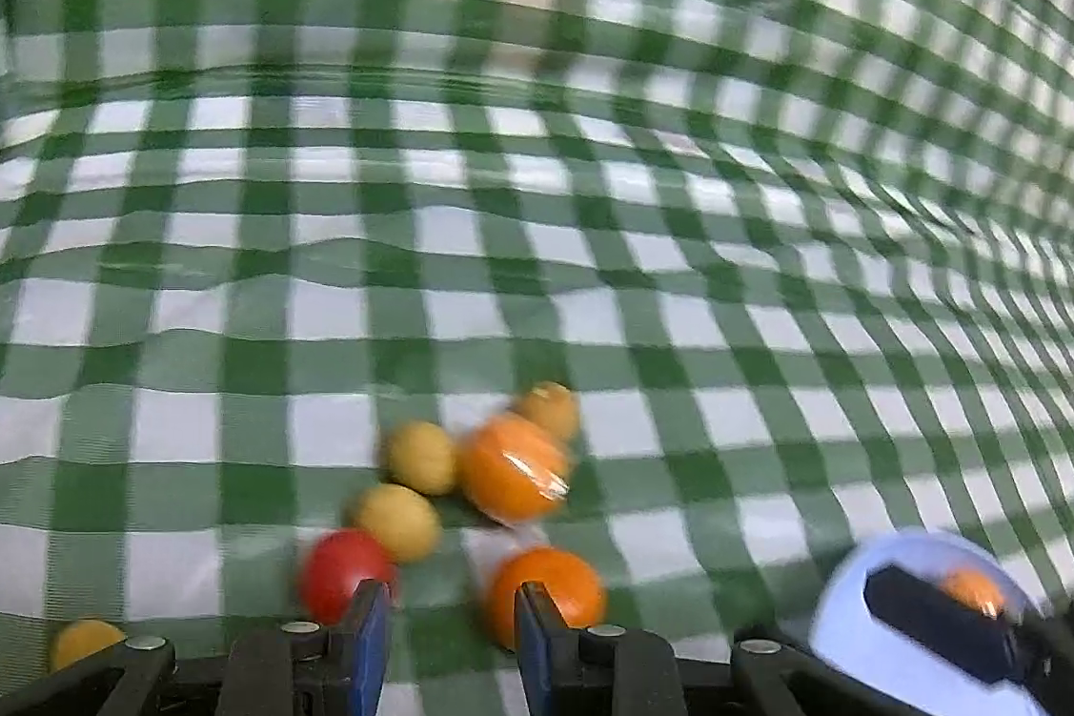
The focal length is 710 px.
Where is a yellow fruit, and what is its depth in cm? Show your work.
Position in the image: (418, 454)
Edges: (385, 458), (455, 458)
Size in the image = 455 - 385 = 70 px
Physical size ≈ 2.6 cm
Depth = focal length · physical size / size in the image = 710 · 2.6 / 70 = 26.4 cm
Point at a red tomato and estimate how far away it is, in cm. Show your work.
Position in the image: (344, 557)
Edges: (300, 594), (385, 552)
Size in the image = √((385 - 300)² + (594 - 552)²) = 95 px
Physical size ≈ 3.0 cm
Depth = focal length · physical size / size in the image = 710 · 3.0 / 95 = 22.4 cm
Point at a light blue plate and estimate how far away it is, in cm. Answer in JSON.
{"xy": [847, 634], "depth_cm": 25.5}
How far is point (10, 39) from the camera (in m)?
0.287
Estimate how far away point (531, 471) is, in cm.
25.1
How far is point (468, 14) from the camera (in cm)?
39.2
